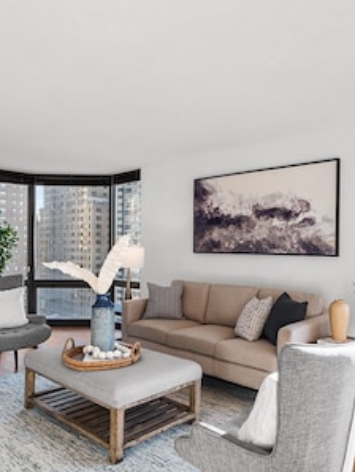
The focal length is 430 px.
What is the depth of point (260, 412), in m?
1.692
